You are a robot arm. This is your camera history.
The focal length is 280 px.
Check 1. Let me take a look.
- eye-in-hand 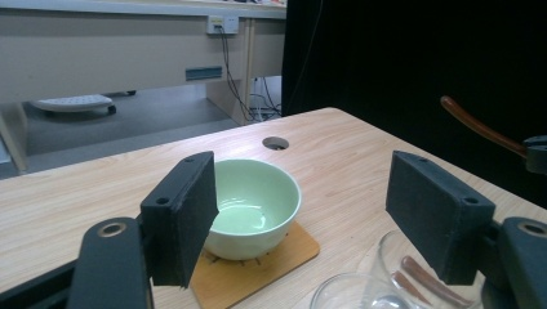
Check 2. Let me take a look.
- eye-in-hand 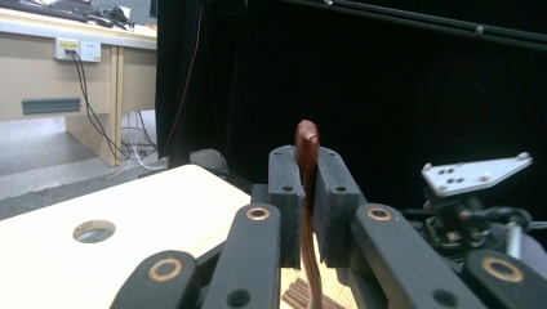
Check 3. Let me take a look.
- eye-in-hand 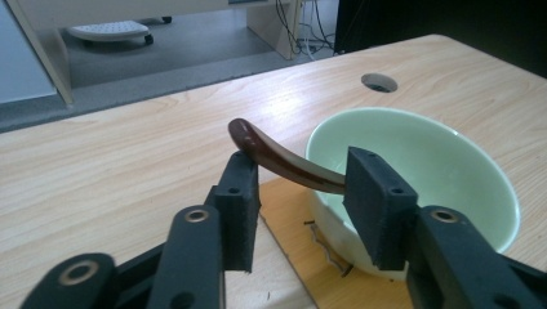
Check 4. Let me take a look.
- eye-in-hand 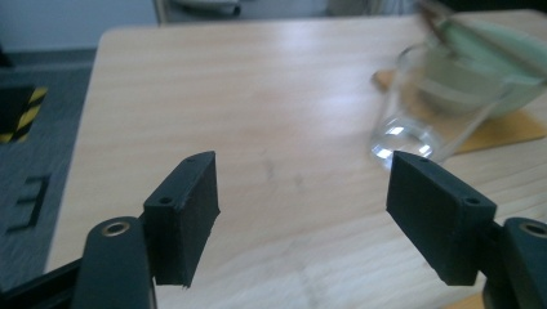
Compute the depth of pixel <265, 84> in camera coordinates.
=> 31.3 cm.
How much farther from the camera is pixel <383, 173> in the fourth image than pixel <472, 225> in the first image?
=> 17.0 cm.
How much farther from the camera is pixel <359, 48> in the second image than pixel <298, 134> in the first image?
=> 50.1 cm.
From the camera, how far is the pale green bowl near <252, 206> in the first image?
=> 34.0 cm.
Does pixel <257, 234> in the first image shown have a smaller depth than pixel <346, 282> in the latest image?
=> No.
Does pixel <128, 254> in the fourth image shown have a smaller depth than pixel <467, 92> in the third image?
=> Yes.
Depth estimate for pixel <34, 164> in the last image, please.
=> 93.9 cm.
